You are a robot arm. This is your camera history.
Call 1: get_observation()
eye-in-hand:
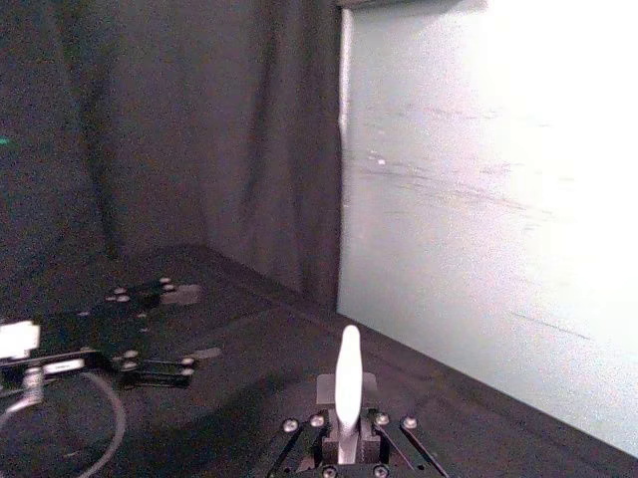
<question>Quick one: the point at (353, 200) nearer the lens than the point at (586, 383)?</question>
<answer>no</answer>
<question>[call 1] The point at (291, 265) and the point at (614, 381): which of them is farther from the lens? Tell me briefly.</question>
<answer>It's the point at (291, 265).</answer>
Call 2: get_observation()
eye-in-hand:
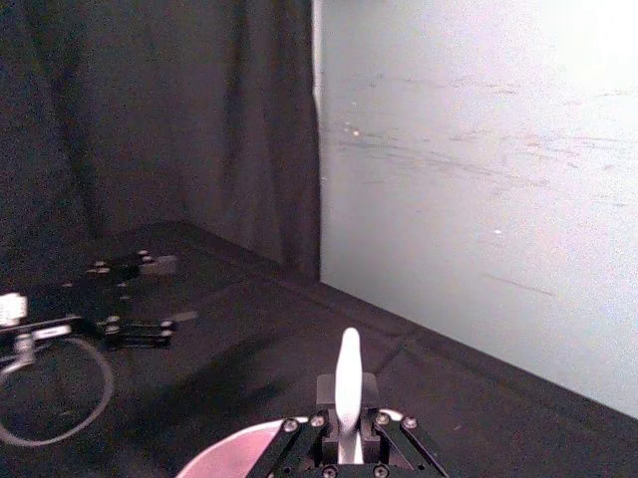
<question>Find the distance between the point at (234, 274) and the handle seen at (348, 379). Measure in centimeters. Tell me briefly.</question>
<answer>About 51.3 centimetres, straight-line.</answer>
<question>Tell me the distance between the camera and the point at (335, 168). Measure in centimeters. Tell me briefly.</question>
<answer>About 91.4 centimetres.</answer>
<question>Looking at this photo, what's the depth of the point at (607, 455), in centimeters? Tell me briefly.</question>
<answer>Roughly 33.7 centimetres from the viewpoint.</answer>
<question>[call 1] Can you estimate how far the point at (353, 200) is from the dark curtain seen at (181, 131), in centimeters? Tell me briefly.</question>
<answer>Roughly 39.7 centimetres in a straight line.</answer>
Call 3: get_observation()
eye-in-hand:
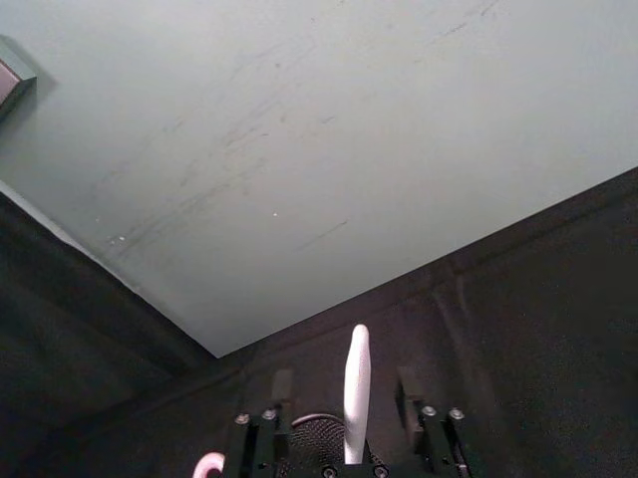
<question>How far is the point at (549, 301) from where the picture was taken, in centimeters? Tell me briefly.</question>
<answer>It's about 31.4 centimetres away.</answer>
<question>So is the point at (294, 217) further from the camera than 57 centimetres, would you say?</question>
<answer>yes</answer>
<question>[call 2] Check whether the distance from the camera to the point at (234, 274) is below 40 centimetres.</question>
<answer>no</answer>
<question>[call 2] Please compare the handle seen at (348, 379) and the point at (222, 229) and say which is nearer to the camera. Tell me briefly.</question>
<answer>Going with the handle seen at (348, 379).</answer>
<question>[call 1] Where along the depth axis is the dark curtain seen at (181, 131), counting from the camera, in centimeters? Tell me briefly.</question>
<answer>It's roughly 75.4 centimetres from the lens.</answer>
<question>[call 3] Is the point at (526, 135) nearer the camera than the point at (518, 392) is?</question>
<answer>no</answer>
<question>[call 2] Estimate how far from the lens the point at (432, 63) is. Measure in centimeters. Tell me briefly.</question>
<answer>Maybe 69.8 centimetres.</answer>
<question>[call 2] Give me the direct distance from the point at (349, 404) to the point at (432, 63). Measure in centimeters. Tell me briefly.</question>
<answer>The distance is about 70.0 centimetres.</answer>
